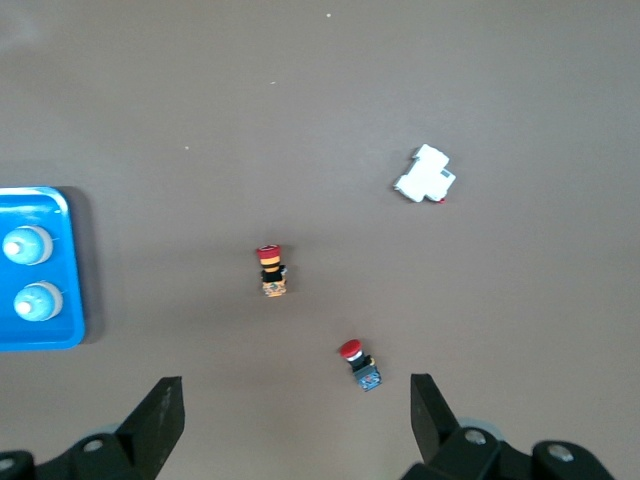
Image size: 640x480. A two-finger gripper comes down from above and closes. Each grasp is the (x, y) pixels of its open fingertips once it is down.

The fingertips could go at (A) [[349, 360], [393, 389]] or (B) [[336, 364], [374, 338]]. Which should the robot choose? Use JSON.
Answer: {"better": "B", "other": "finger_hits_object"}

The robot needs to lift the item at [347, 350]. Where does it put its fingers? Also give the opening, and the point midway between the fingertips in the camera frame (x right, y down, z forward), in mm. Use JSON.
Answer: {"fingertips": [[346, 370], [377, 353]], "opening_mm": 59, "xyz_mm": [66, 199, 639]}

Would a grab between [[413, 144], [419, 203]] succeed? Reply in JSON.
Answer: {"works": true}

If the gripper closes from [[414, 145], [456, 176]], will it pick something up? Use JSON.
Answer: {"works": true}

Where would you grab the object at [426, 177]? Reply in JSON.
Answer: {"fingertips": [[404, 163], [449, 197]]}

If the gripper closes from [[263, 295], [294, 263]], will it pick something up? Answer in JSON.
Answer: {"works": true}

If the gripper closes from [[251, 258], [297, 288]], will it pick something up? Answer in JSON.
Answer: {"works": true}

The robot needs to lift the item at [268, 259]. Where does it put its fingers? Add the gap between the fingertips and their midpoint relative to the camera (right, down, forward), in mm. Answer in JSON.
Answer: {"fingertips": [[256, 271], [292, 267]], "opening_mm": 57, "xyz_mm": [-77, 44, 621]}

